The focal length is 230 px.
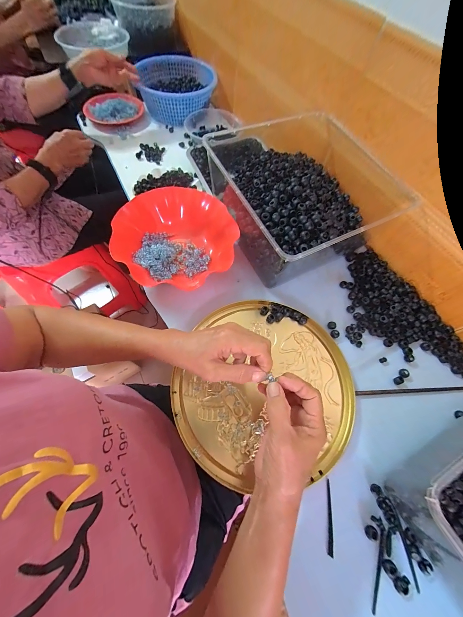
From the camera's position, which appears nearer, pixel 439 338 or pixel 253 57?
pixel 439 338

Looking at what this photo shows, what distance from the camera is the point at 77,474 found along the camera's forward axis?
0.174 m

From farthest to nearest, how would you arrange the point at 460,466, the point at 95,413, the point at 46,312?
the point at 46,312
the point at 460,466
the point at 95,413

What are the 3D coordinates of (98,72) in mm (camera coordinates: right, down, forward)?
(-366, -651, 635)

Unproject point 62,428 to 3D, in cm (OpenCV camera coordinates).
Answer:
(-13.2, 9.4, 18.1)

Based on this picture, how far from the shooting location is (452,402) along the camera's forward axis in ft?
1.301

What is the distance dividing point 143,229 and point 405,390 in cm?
57.6

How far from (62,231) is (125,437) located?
0.675 metres

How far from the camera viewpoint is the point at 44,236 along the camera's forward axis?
2.137 feet

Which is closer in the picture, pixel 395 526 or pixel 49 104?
pixel 395 526

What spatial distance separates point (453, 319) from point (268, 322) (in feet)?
1.141

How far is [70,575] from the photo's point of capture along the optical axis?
0.450 ft

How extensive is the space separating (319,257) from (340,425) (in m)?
0.283

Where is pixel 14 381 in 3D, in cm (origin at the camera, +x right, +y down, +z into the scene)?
(-16.9, 5.6, 18.0)

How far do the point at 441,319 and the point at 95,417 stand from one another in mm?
592

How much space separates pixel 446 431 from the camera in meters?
0.369

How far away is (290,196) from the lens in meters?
0.415

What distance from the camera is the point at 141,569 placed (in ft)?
0.572

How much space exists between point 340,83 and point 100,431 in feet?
2.242

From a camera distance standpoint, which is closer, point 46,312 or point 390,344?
point 46,312

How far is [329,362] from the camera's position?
0.417 m

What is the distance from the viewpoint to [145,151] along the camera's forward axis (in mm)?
716

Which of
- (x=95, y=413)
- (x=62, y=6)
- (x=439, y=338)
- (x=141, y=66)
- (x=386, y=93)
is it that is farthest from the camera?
(x=62, y=6)
